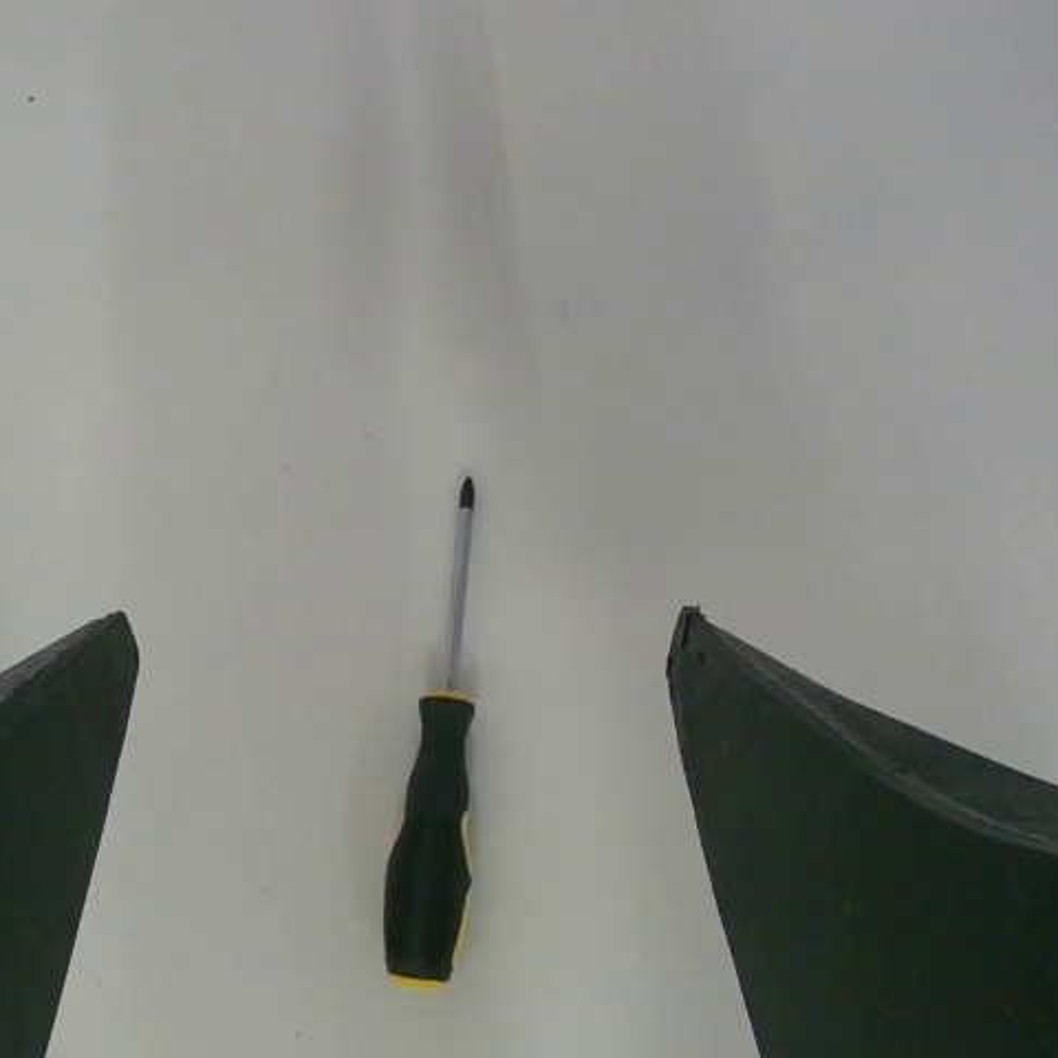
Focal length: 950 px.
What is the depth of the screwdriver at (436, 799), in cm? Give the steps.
True size: about 15.5 cm
Edges: (417, 980), (472, 481)
Size in pixels = sqrt((472 - 417)^2 + (980 - 481)^2) = 502 px
Depth = focal length * true size / size in pixels = 950 * 15.5 / 502 = 29.3 cm
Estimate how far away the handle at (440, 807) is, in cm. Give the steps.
True size: about 8.2 cm
Edges: (411, 983), (459, 694)
Size in pixels = sqrt((459 - 411)^2 + (983 - 694)^2) = 293 px
Depth = focal length * true size / size in pixels = 950 * 8.2 / 293 = 26.6 cm
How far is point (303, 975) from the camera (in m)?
0.287
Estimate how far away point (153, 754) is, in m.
0.315
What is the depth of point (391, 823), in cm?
29.6
